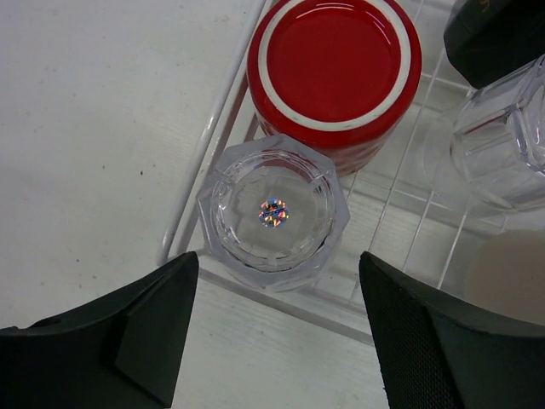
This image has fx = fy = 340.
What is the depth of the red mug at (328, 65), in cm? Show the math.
Actual size ~ 7.9 cm
Edges: (258, 25), (406, 110)
Size in pixels = sqrt((406 - 258)**2 + (110 - 25)**2) = 171 px
Distance = focal length * actual size / size in pixels = 340 * 7.9 / 171 = 15.7 cm
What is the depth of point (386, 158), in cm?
27.5
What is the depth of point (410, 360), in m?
0.088
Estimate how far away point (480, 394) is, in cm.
6.1
